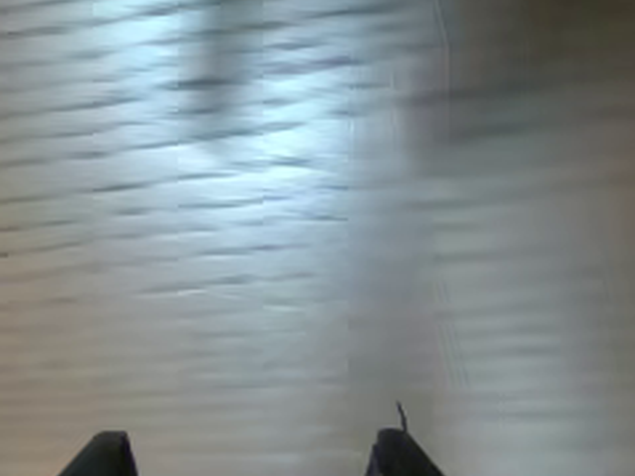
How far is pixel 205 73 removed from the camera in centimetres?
10.1

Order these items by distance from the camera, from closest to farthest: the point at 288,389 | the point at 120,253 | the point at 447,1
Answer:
the point at 447,1 < the point at 120,253 < the point at 288,389

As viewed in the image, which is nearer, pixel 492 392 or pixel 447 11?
pixel 447 11

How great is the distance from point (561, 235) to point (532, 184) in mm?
10

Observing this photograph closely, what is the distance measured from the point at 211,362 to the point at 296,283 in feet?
0.081

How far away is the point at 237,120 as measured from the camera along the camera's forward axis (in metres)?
0.106

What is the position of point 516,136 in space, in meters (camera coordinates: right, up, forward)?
(0.024, 0.012, 0.105)

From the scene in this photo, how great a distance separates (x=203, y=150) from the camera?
109mm

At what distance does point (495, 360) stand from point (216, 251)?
0.046 meters

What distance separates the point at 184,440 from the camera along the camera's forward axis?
0.157 metres

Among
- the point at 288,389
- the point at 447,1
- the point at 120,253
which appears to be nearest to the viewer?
the point at 447,1

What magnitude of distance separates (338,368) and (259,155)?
0.044m

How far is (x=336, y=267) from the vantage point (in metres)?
0.123

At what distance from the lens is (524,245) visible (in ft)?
0.385

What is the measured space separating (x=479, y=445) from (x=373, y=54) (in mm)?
80

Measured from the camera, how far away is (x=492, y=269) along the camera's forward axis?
0.121 meters

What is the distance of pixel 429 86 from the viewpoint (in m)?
0.100

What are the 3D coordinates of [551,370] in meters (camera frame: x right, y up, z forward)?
(0.035, -0.020, 0.136)

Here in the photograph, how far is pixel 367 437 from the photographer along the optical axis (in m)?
0.152

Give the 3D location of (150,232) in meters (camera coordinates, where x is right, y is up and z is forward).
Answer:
(-0.024, 0.001, 0.120)

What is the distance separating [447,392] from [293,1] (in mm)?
73
